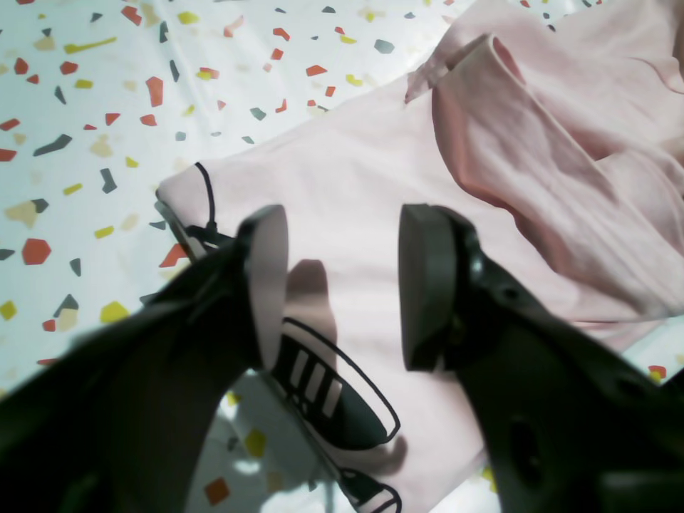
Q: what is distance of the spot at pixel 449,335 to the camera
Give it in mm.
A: Around 88 millimeters
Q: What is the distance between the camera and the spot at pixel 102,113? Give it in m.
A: Around 0.224 meters
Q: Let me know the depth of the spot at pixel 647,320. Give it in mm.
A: Around 211 millimeters
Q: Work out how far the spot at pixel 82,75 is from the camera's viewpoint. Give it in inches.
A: Around 9.0 inches
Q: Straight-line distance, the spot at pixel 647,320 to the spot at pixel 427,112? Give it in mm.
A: Around 180 millimeters
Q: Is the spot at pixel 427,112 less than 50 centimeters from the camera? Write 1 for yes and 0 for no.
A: 1
